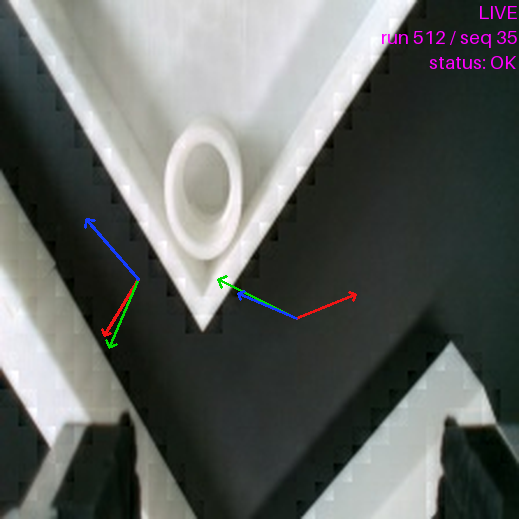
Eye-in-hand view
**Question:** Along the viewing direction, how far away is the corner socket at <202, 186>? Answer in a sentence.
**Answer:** Judging by eye, the corner socket at <202, 186> is 182 millimetres from the camera.

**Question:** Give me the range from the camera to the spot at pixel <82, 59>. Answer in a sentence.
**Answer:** The spot at pixel <82, 59> lies at roughly 163 millimetres from the camera.

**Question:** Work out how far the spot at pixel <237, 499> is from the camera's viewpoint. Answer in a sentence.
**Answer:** The camera is separated from the spot at pixel <237, 499> by 214 millimetres.

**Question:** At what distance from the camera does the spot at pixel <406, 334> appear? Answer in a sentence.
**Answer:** The spot at pixel <406, 334> is at a depth of 203 millimetres.

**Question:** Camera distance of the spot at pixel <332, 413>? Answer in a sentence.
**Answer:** In this image, the depth of the spot at pixel <332, 413> is roughly 208 millimetres.

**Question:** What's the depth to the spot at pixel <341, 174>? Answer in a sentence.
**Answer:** Measured from the camera, the spot at pixel <341, 174> is 186 millimetres away.

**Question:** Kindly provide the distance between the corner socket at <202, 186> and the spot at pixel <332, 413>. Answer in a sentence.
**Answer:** The corner socket at <202, 186> and the spot at pixel <332, 413> sit about 102 millimetres from each other.

